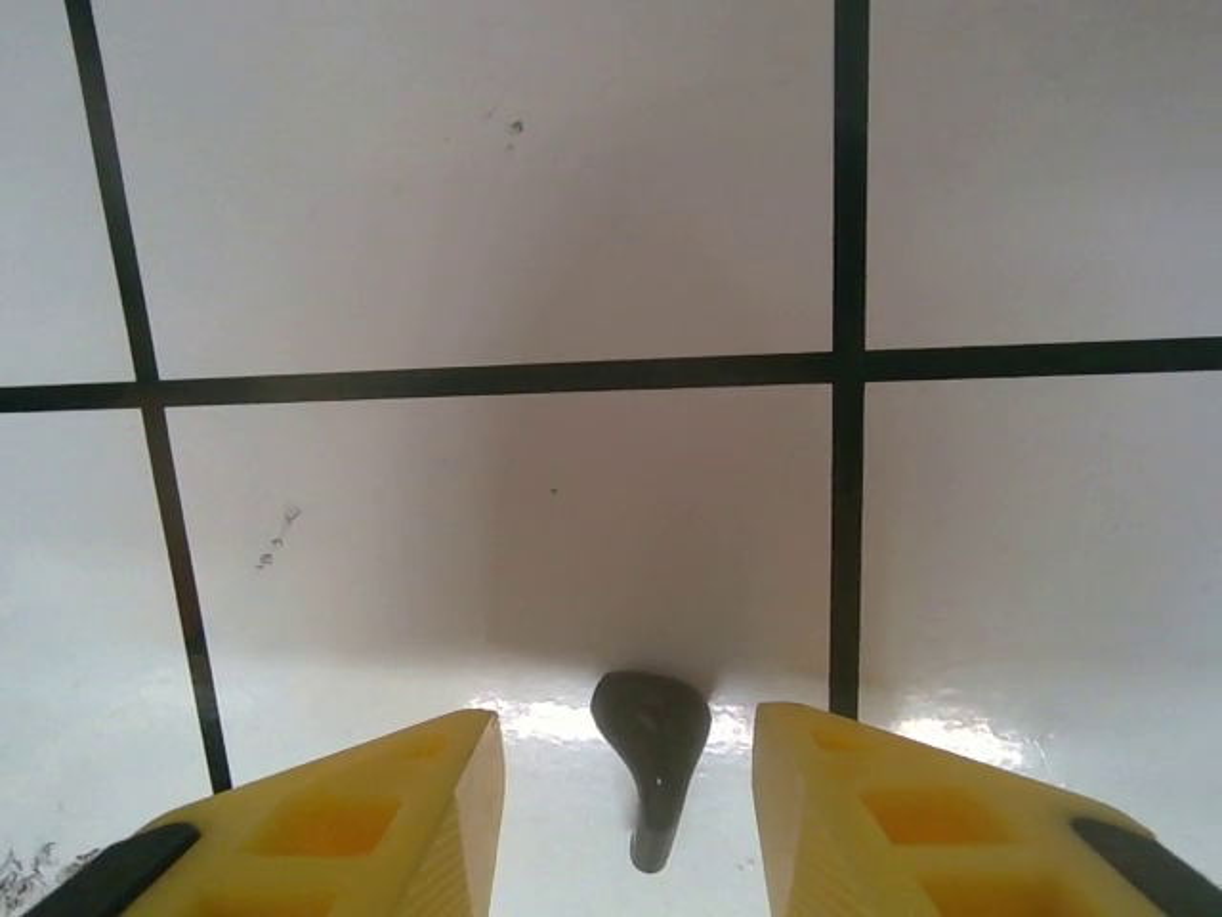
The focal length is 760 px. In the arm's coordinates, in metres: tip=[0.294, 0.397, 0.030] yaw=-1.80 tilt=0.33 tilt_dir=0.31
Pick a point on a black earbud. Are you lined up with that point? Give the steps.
Black earbud: at (650, 751)
Spot straight below the gripper: (640, 699)
Error right in the image ≈ 0.002 m
Error up in the image ≈ -0.007 m
Image right, in the arm's axes = (cos(yaw), sin(yaw)) = (cos(-1.80), sin(-1.80)) = (-0.227, -0.974)
Image up, in the arm's axes = (-sin(yaw), cos(yaw)) = (0.974, -0.227)
Move = error right × image right + error up × image up = 0.002 × (-0.227, -0.974) + (-0.007) × (0.974, -0.227) = (-0.007, 0.000) m
Target = tip + move = (0.294, 0.397) + (-0.007, 0.000) = (0.287, 0.397) m
Distance to move = √((-0.007)² + 0.000²) = 0.007 m
Lined up (within 0.02 m)? 0.007 < 0.02, so yes
